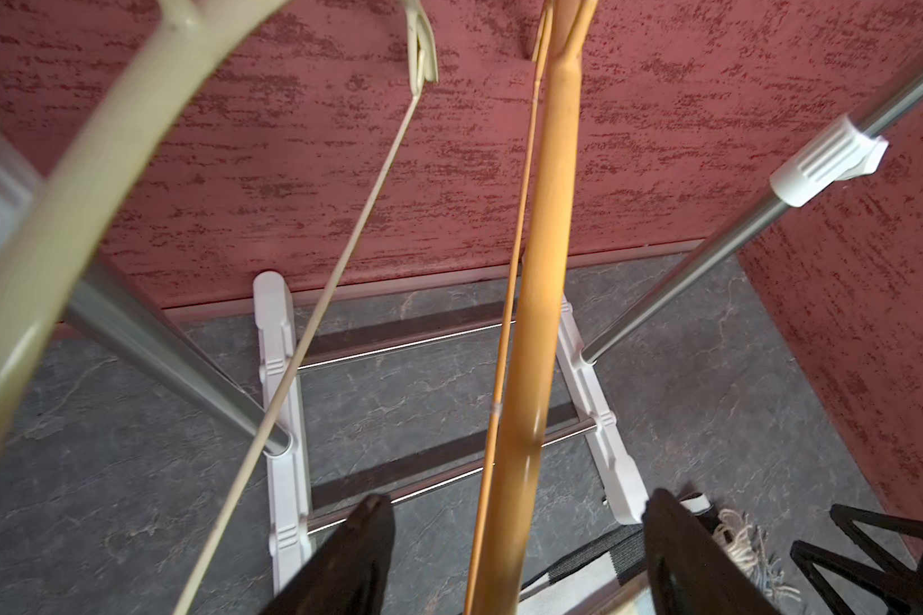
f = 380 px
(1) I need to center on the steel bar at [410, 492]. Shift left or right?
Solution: left
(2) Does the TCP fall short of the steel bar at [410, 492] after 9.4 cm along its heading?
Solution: yes
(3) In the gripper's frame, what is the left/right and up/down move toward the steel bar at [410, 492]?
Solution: 11.9 cm left / 28.8 cm down
